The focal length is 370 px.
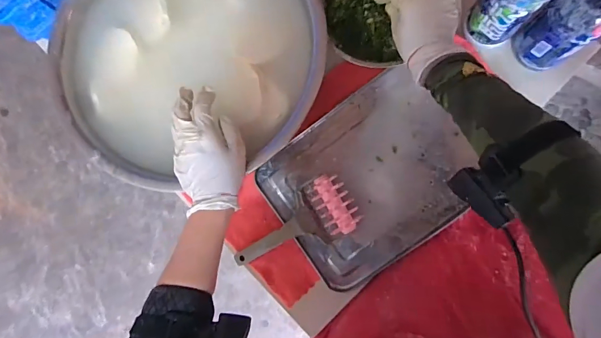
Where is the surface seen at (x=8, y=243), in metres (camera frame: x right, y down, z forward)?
(-1.177, 0.300, 1.486)

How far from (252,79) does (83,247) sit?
122.9 cm

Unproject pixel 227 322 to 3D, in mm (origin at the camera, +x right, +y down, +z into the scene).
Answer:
(-77, 163, 391)

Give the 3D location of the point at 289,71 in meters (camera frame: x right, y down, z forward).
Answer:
(-0.015, -0.134, 0.510)

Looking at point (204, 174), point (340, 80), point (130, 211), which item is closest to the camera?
point (204, 174)

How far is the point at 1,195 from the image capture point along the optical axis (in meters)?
1.492

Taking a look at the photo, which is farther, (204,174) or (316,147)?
(316,147)

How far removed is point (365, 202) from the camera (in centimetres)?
55.2

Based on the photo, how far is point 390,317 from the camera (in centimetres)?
49.7

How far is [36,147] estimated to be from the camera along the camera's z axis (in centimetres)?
142.2

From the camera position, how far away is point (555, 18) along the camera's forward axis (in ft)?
1.449

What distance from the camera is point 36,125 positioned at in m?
1.461

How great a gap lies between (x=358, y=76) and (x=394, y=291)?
317 millimetres

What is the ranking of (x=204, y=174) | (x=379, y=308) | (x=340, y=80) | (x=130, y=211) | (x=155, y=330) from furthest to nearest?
(x=130, y=211)
(x=340, y=80)
(x=379, y=308)
(x=204, y=174)
(x=155, y=330)

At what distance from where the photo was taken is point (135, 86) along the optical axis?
526 millimetres

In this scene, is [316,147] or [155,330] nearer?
[155,330]

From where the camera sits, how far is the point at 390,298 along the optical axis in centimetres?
50.9

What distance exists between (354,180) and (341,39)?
210 mm

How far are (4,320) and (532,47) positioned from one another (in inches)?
76.52

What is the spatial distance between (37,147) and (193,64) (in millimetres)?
1223

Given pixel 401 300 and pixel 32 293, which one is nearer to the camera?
pixel 401 300

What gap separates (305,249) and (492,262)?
0.285m

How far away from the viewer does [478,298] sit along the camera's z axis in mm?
527
